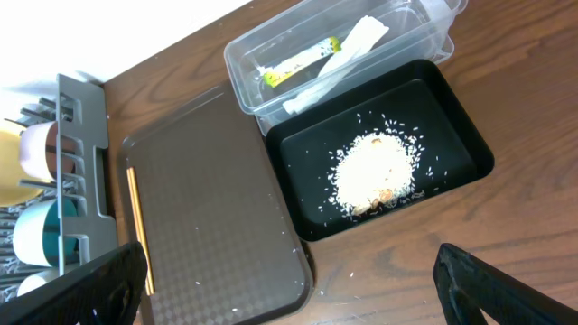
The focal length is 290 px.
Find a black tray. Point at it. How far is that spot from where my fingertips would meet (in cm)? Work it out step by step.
Where the fingertips would meet: pixel (285, 268), depth ≈ 9.5 cm
Black tray: pixel (408, 95), depth ≈ 44.5 cm
Forward = object depth − fingertip depth = 44.5 − 9.5 = 35.0 cm
Right of the fingertips ≈ 18.7 cm
Down from the fingertips ≈ -13.5 cm
Straight-line distance = √(forward² + right² + down²) = √(35.0² + 18.7² + (-13.5)²) = 41.9 cm
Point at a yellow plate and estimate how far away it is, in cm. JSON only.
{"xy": [16, 194], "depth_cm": 54.9}
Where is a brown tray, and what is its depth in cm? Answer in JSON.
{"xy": [231, 278], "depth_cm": 46.1}
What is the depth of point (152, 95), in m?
0.61
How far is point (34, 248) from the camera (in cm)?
44.5
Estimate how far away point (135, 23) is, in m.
0.56
